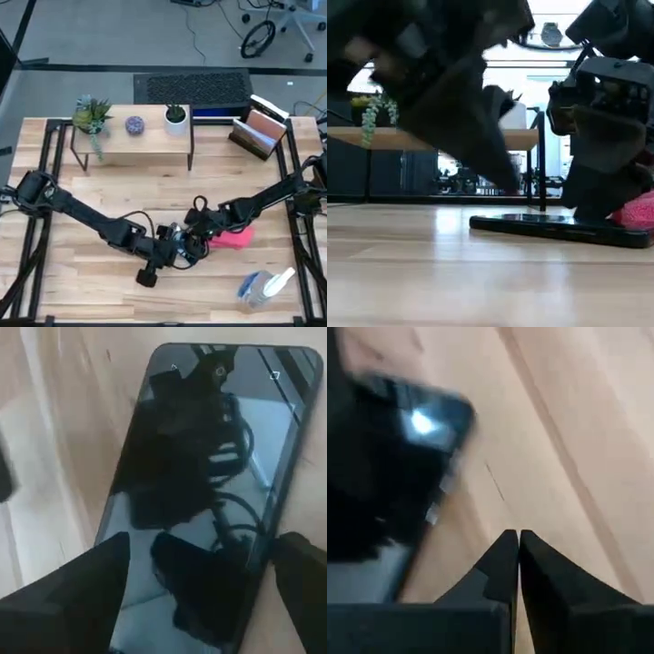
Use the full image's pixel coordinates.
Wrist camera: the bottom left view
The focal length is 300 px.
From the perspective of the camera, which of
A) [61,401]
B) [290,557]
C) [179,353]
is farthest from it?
[61,401]

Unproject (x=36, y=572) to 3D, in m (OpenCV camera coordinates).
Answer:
(-0.062, 0.040, 0.145)

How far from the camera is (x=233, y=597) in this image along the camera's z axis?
0.314 feet

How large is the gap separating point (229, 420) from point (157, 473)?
0.108 feet

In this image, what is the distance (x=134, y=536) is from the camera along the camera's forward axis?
114mm

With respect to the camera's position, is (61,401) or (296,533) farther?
(61,401)

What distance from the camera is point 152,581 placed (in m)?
0.108

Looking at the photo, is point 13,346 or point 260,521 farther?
point 13,346

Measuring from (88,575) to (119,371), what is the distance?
0.097 m

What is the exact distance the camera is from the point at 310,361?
3.70 inches

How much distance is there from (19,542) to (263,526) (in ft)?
0.401

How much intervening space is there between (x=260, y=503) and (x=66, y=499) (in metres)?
0.089

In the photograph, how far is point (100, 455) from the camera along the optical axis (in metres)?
0.134

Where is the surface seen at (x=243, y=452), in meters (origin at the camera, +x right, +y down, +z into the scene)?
(0.028, -0.013, 0.100)

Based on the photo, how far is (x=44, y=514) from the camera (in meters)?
0.146

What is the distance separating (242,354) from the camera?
0.104 m

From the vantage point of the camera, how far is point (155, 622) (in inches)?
4.16
